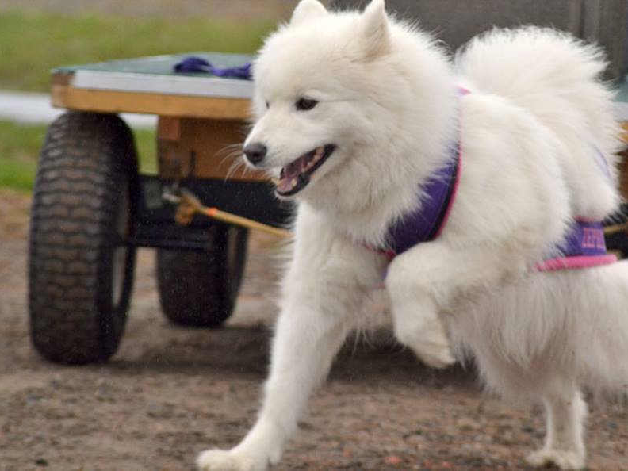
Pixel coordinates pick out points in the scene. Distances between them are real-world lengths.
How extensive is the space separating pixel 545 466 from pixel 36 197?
261cm

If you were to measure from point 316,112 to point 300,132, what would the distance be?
3.9 inches

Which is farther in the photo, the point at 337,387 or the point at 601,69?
the point at 337,387

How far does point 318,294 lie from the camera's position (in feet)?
24.4

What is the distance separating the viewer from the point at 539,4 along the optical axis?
980cm

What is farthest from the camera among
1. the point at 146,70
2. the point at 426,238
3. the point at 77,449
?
the point at 146,70

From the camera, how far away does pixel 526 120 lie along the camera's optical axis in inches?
292

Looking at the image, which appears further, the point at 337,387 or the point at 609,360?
the point at 337,387

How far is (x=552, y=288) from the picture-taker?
7.57 meters

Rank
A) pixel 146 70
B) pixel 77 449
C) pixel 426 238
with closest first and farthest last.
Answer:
pixel 426 238 < pixel 77 449 < pixel 146 70

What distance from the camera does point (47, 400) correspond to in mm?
9518

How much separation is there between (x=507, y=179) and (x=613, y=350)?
0.99 metres

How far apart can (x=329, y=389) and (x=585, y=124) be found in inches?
108

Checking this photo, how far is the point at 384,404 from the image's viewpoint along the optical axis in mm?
9928

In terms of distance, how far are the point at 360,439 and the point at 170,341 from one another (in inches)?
138

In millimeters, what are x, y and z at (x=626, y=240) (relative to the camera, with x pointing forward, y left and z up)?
(10184, -1214, -20)

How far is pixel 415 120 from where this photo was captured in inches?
273

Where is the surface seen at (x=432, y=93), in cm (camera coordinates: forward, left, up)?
(701, -32, 38)

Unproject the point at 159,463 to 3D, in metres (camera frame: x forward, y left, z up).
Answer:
(8.14, 0.48, -0.71)

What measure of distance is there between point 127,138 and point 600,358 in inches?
137

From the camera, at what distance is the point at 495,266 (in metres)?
7.00

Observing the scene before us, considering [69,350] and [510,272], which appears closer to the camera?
[510,272]

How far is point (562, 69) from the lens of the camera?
7.98 metres
